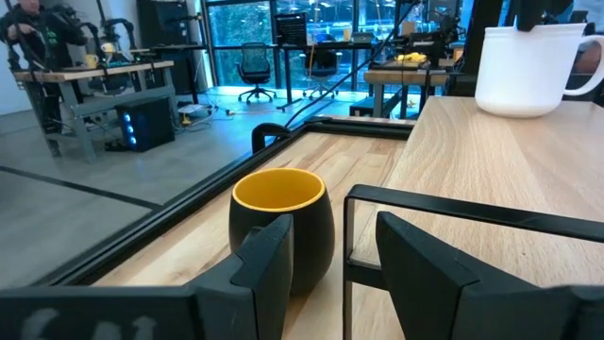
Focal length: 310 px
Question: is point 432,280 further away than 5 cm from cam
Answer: Yep

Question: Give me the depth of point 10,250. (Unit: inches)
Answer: 71.6 in.

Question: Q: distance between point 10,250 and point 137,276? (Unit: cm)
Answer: Around 218.8 cm, point to point.

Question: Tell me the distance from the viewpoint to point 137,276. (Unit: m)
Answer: Point 137,276 sits about 0.342 m away.

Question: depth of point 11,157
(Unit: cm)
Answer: Looks like 327.1 cm.

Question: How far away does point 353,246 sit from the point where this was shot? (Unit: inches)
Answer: Approximately 5.5 in.

